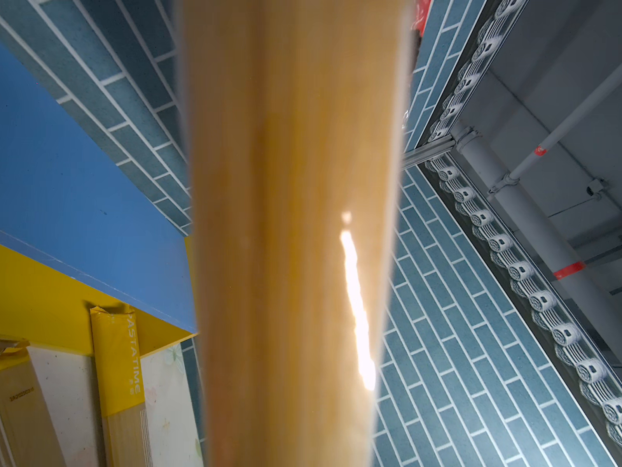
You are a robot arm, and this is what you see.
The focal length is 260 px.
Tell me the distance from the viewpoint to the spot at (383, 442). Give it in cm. Approximately 59.9 cm.
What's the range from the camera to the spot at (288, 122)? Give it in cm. The depth is 6.0 cm.
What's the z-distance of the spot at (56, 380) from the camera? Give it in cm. Around 29.4 cm.
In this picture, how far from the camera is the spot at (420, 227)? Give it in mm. It's 802 mm away.
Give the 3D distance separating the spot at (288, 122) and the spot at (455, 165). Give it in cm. They're about 94.8 cm apart.
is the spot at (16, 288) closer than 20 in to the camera Yes.
